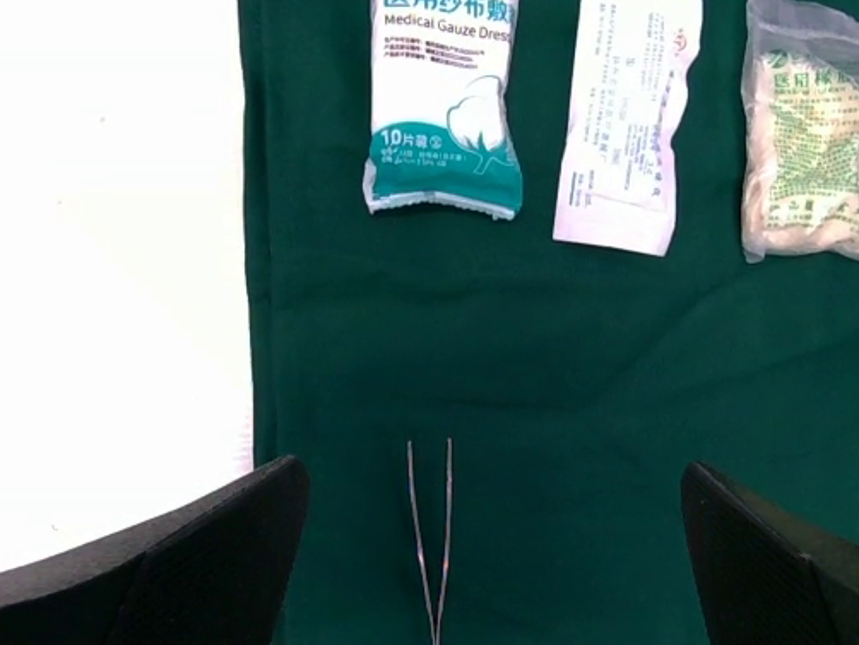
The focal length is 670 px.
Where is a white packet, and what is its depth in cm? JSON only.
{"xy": [640, 29], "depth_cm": 27.8}
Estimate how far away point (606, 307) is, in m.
0.29
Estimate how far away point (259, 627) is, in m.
0.12
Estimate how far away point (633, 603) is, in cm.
30.0
